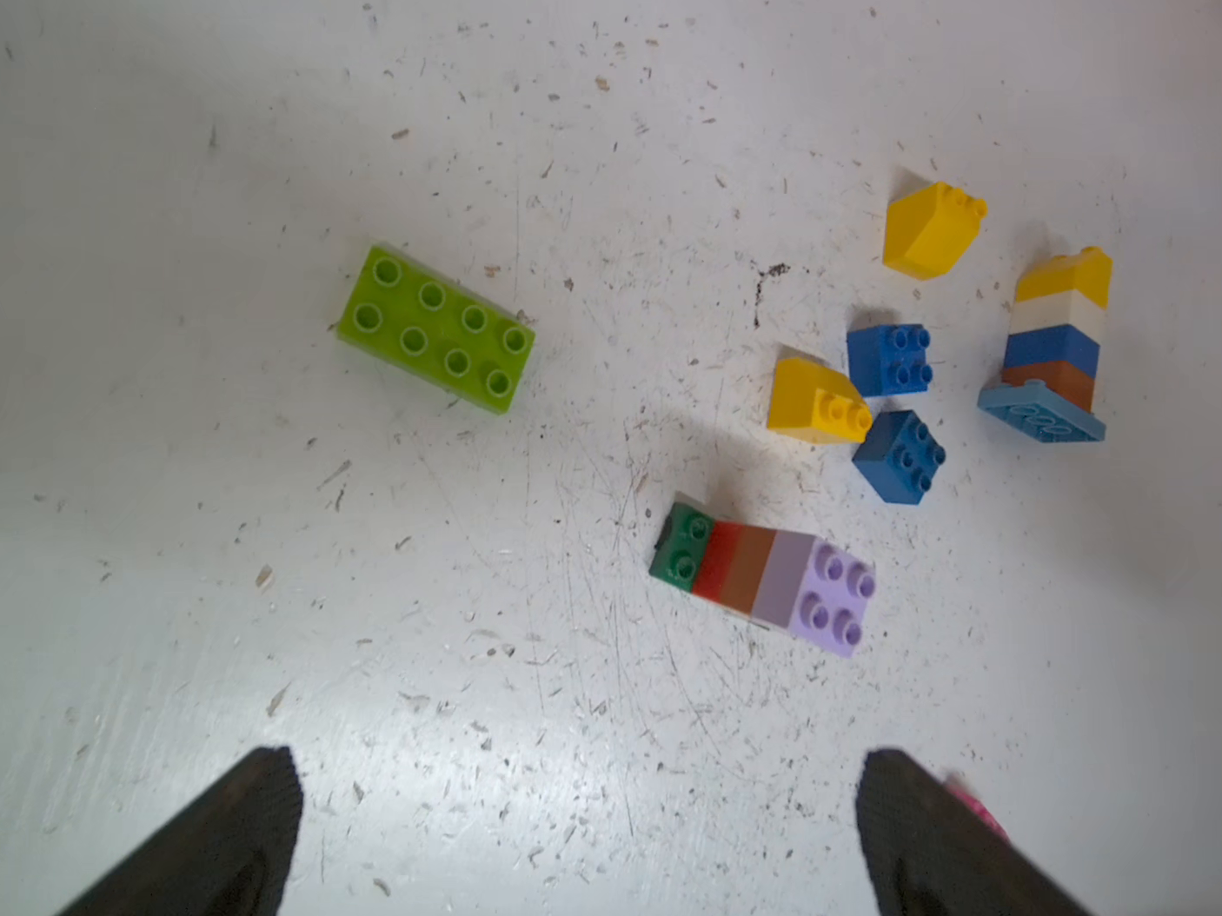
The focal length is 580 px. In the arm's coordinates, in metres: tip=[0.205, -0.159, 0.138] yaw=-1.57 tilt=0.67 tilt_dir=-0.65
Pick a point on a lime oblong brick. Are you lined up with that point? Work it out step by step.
Lime oblong brick: pixel (416, 318)
Where the gripper would land if lowered straight down: (426, 618)
Gap right in the image ≈ -0.007 m
Gap up in the image ≈ 0.099 m
Image right, in the arm's axes = (cos(yaw), sin(yaw)) = (cos(-1.57), sin(-1.57)) = (0.001, -1.000)
Image up, in the arm's axes = (-sin(yaw), cos(yaw)) = (1.000, 0.001)
Move = gap right * image right + gap up * image up = -0.007 * (0.001, -1.000) + 0.099 * (1.000, 0.001) = (0.099, 0.007) m
Target = tip + move = (0.205, -0.159) + (0.099, 0.007) = (0.304, -0.152) m
Length of the move = sqrt(0.099^2 + 0.007^2) = 0.099 m
Lined up (within 0.02 m)? 0.099 >= 0.02, so no
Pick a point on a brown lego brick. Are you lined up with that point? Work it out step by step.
Brown lego brick: pixel (1065, 380)
Where the gripper would land if lowered straight down: (426, 618)
Gap right in the image ≈ 0.326 m
Gap up in the image ≈ 0.097 m
Image right, in the arm's axes = (cos(yaw), sin(yaw)) = (cos(-1.57), sin(-1.57)) = (0.001, -1.000)
Image up, in the arm's axes = (-sin(yaw), cos(yaw)) = (1.000, 0.001)
Move = gap right * image right + gap up * image up = 0.326 * (0.001, -1.000) + 0.097 * (1.000, 0.001) = (0.097, -0.326) m
Target = tip + move = (0.205, -0.159) + (0.097, -0.326) = (0.302, -0.485) m
Length of the move = sqrt(0.097^2 + (-0.326)^2) = 0.340 m
Lined up (within 0.02 m)? 0.340 >= 0.02, so no
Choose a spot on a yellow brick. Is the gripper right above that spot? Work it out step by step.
Yellow brick: pixel (821, 413)
Where the gripper would land if lowered straight down: (426, 618)
Gap right in the image ≈ 0.158 m
Gap up in the image ≈ 0.073 m
Image right, in the arm's axes = (cos(yaw), sin(yaw)) = (cos(-1.57), sin(-1.57)) = (0.001, -1.000)
Image up, in the arm's axes = (-sin(yaw), cos(yaw)) = (1.000, 0.001)
Move = gap right * image right + gap up * image up = 0.158 * (0.001, -1.000) + 0.073 * (1.000, 0.001) = (0.073, -0.158) m
Target = tip + move = (0.205, -0.159) + (0.073, -0.158) = (0.278, -0.317) m
Length of the move = sqrt(0.073^2 + (-0.158)^2) = 0.174 m
Lined up (within 0.02 m)? 0.174 >= 0.02, so no
